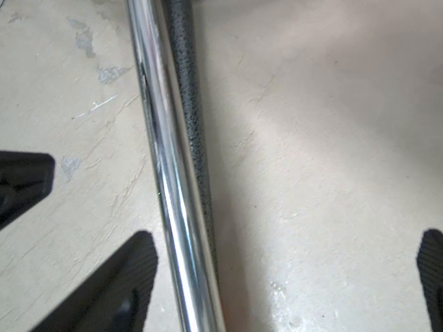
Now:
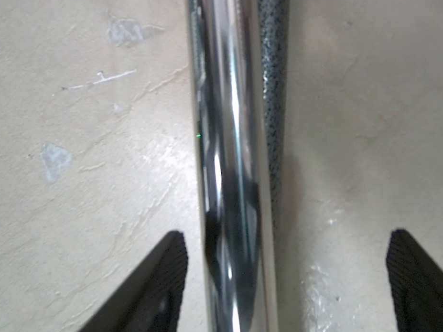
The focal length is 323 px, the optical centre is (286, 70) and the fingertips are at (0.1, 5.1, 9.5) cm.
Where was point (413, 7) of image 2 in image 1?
[268, 20]
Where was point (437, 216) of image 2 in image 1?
[304, 135]
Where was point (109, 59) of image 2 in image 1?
[99, 93]
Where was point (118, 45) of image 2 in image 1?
[104, 83]
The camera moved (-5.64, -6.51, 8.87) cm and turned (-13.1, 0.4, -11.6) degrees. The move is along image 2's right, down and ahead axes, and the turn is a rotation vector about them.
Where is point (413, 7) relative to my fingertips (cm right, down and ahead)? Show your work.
Match in image 1: (268, 20)
Lens distortion: small
Corrected for the turn = (268, 20) rotated by (13.1, -0.4, 11.6) degrees = (283, -62)
Disparity in x = 283 - 413 = -130 px
Pixels from centre = 283 - 286 = -3 px
Depth = (focal length * move right - pixels from centre * move ahead) / disparity = (323 * (-5.64) - (-3) * 8.87) / (-130) = (-1821.72 - (-26.61)) / (-130) = -1795.11 / (-130) = 13.8 cm
Right of the camera ~ 5.5 cm
Down from the camera ~ -2.5 cm
From the fingertips = (right, down, depth) - fingertips = (5.5, -2.5, 13.8) - (0.1, 5.1, 9.5) = (5.4, -7.6, 4.3) cm
If I closed now, would that point be between the fingertips? no
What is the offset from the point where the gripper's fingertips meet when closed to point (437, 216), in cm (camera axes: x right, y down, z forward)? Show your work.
Match in image 1: (304, 135)
Lens distortion: small
Corrected for the turn = (304, 135) rotated by (13.1, -0.4, 11.6) degrees = (296, 63)
Disparity in y = 63 - 216 = -153 px
Pixels from centre = 63 - 70 = -7 px
Depth = (focal length * move down - pixels from centre * move ahead) / disparity = (323 * (-6.51) - (-7) * 8.87) / (-153) = (-2102.73 - (-62.09)) / (-153) = -2040.64 / (-153) = 13.3 cm
Right of the camera ~ 6.3 cm
Down from the camera ~ 5.6 cm
From the fingertips = (right, down, depth) - fingertips = (6.3, 5.6, 13.3) - (0.1, 5.1, 9.5) = (6.2, 0.5, 3.8) cm
If I closed now, would that point be between the fingertips? no
